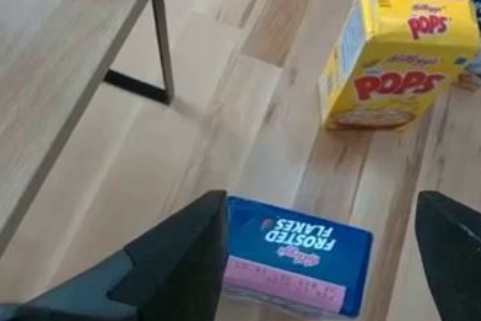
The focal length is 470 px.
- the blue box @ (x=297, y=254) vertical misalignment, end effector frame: 7 centimeters down
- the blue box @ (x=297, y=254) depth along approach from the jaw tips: 8 centimeters
